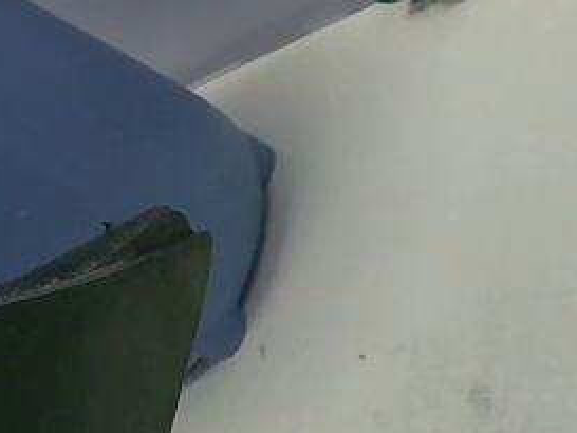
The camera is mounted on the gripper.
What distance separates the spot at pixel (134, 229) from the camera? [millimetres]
roughly 138 mm
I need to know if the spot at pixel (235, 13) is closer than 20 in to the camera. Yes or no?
no
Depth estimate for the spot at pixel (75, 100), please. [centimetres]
roughly 51.1 cm
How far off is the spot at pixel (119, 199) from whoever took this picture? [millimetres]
roughly 515 mm
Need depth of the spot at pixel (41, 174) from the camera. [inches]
roughly 19.2 in
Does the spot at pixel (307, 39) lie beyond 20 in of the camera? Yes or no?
yes
